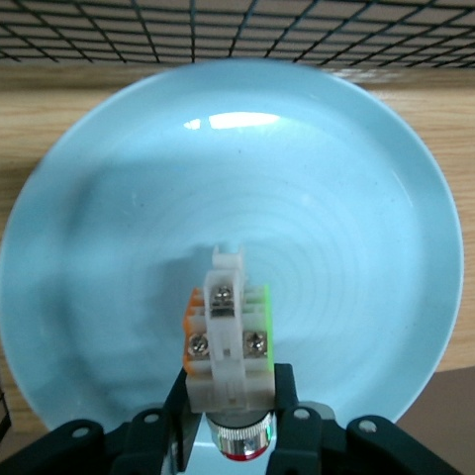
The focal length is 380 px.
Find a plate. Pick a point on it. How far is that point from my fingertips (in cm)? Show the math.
Where the fingertips would meet: pixel (237, 386), depth ≈ 16.4 cm
Plate: pixel (274, 158), depth ≈ 15.2 cm
Ahead = object depth − fingertip depth = 15.2 − 16.4 = -1.2 cm
Right of the fingertips ≈ 1.6 cm
Down from the fingertips ≈ -9.5 cm
Straight-line distance = √(ahead² + right² + down²) = √((-1.2)² + 1.6² + (-9.5)²) = 9.7 cm
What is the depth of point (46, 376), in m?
0.149
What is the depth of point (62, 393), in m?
0.153
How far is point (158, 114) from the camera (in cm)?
13.4
